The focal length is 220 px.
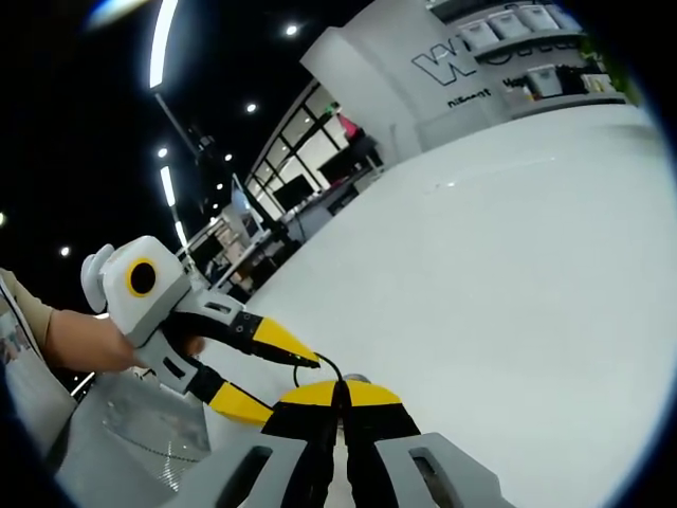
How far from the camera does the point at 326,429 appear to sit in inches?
2.41

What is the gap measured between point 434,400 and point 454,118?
1.153 m

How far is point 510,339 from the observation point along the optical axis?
0.363ft

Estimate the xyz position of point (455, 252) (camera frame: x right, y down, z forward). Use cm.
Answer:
(12.6, -1.9, 22.3)

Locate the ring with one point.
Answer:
[326,366]

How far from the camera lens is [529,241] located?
6.10 inches

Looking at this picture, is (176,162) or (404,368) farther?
(176,162)

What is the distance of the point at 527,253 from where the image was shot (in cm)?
14.9

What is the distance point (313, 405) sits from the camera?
7.5cm

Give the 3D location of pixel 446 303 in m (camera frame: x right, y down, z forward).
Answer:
(0.091, 0.029, 0.177)

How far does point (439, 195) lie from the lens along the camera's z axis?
1.261 ft

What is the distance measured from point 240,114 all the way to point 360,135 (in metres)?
1.925

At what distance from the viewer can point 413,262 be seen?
261mm

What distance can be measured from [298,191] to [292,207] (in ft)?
0.793

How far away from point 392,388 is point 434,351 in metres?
0.041

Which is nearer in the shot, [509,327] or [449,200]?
[509,327]

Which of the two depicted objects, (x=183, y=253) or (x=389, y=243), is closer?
(x=389, y=243)

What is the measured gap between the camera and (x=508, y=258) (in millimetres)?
162
